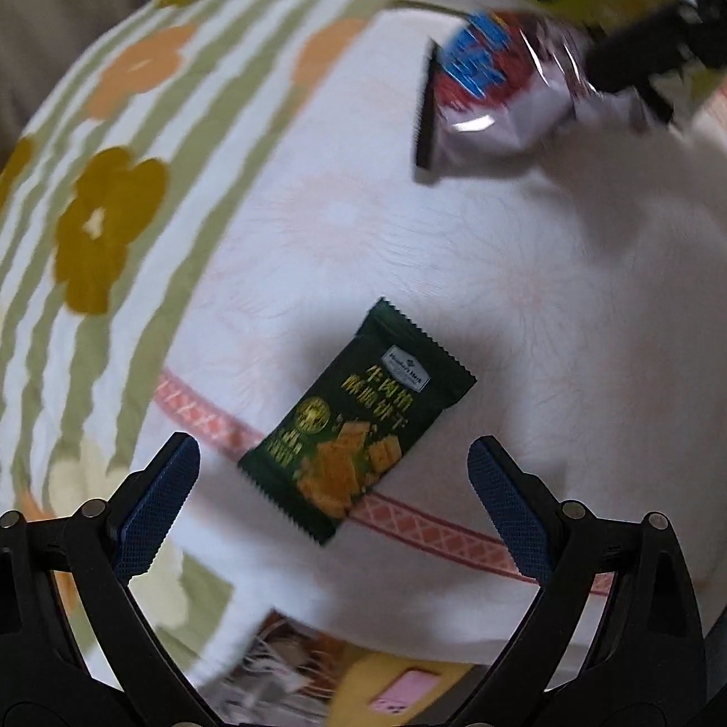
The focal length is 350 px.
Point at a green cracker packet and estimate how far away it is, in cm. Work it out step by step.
Pixel: (358, 420)
Opposite edges: (311, 385), (399, 462)
Size in pixels = sqrt((399 - 311)^2 + (462 - 385)^2) = 117 px
Physical size: about 5.0 cm
Depth = focal length * physical size / size in pixels = 350 * 5.0 / 117 = 15.0 cm
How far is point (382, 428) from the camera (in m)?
0.138
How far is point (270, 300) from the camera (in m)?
0.159
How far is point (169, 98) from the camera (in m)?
0.430
